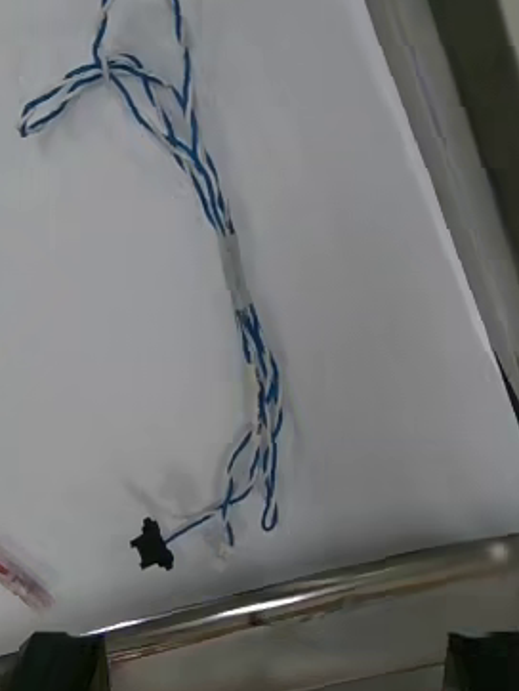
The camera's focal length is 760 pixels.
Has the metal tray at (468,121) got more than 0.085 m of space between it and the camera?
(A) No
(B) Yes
B
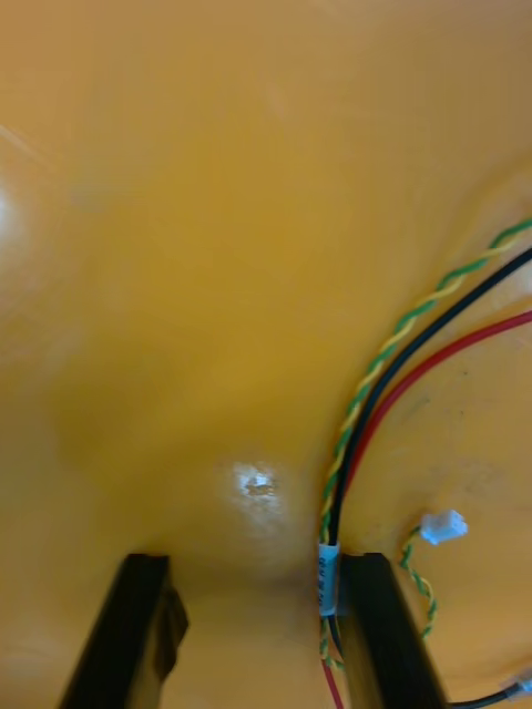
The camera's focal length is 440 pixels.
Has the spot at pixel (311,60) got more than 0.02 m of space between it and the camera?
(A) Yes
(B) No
A
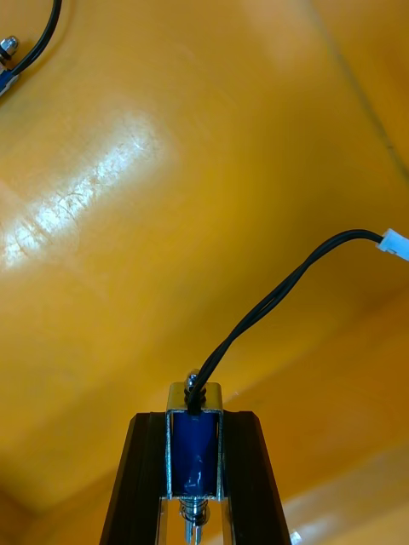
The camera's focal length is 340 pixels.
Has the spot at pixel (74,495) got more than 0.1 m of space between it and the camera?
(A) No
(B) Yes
B
